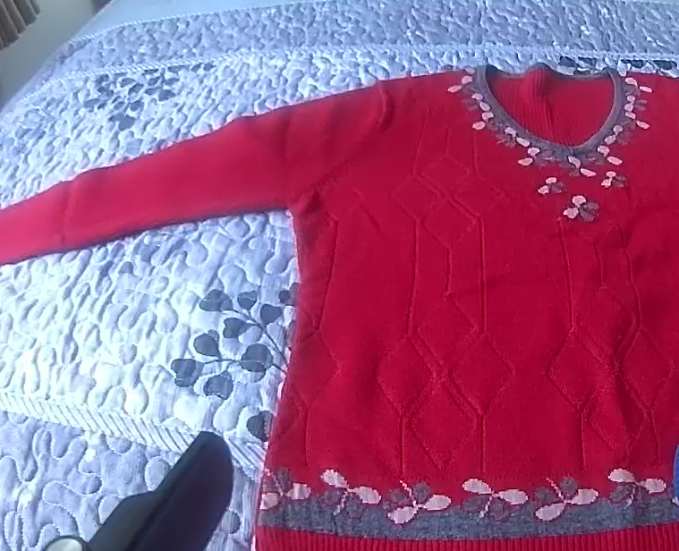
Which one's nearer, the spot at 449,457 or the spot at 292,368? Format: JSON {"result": "spot at 449,457"}
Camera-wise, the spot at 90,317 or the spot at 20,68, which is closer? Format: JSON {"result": "spot at 90,317"}
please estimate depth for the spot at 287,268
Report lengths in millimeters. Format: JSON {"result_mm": 414}
